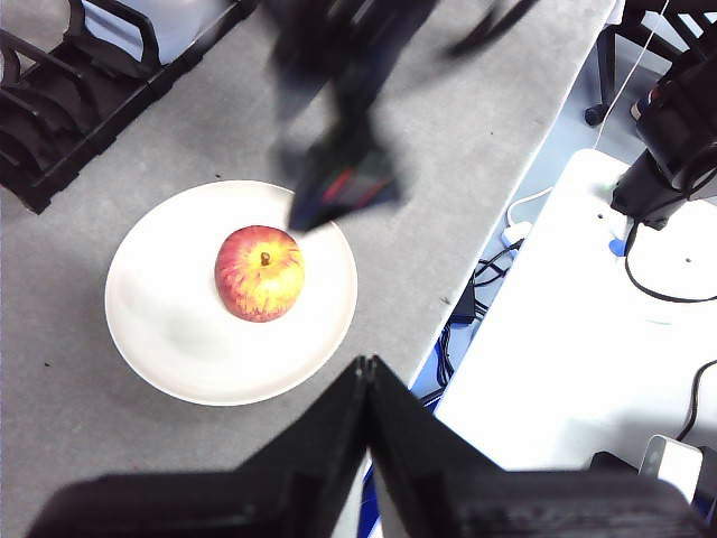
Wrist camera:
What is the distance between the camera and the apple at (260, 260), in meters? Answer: 0.406 meters
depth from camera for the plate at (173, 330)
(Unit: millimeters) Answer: 418 millimeters
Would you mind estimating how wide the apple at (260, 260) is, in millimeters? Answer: 70 millimeters
